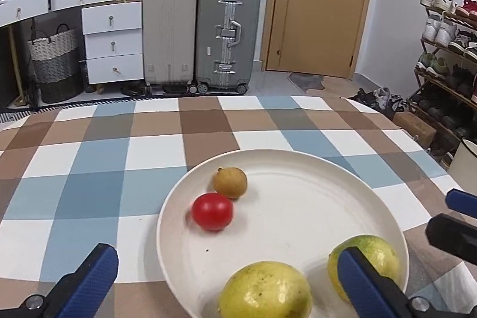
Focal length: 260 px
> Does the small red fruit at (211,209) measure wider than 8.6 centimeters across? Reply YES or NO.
NO.
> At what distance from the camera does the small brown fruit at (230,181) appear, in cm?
25.0
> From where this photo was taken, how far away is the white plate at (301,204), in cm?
27.1
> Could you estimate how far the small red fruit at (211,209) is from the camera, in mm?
221
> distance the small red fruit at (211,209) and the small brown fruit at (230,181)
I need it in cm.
4.0
